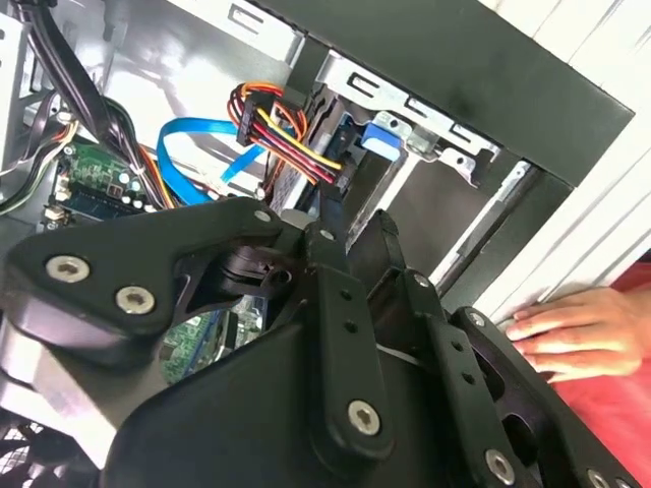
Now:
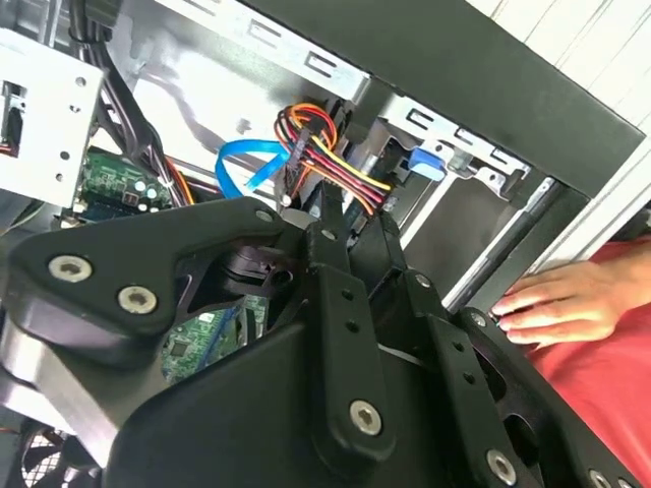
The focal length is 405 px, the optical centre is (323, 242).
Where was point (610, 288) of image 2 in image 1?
[636, 319]
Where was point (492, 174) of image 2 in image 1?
[460, 157]
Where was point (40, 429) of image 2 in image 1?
[13, 422]
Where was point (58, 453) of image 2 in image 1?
[27, 448]
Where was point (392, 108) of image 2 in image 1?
[331, 72]
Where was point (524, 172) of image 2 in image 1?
[493, 153]
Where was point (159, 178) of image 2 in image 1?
[131, 165]
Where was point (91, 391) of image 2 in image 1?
on the gripper
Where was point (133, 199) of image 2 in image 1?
[118, 191]
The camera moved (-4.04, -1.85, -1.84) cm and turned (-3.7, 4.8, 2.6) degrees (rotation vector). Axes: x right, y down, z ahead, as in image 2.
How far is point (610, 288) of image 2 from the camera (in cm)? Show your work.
In image 1: (636, 319)
Lens distortion: small
Without the rotation = (636, 319) rotated by (3.7, -4.8, -2.6) degrees = (585, 276)
Disparity in x = 585 - 610 = -25 px
Pixels from centre = 585 - 323 = 262 px
Depth = (focal length × move right - pixels from centre × move ahead) / disparity = (405 × (-4.04) - 262 × (-1.84)) / (-25) = (-1636.2 - (-482.08)) / (-25) = -1154.12 / (-25) = 46.2 cm
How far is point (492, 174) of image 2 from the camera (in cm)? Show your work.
In image 1: (460, 157)
Lens distortion: small
Without the rotation = (460, 157) rotated by (3.7, -4.8, -2.6) degrees = (421, 126)
Disparity in x = 421 - 492 = -71 px
Pixels from centre = 421 - 323 = 98 px
Depth = (focal length × move right - pixels from centre × move ahead) / disparity = (405 × (-4.04) - 98 × (-1.84)) / (-71) = (-1636.2 - (-180.32)) / (-71) = -1455.88 / (-71) = 20.5 cm
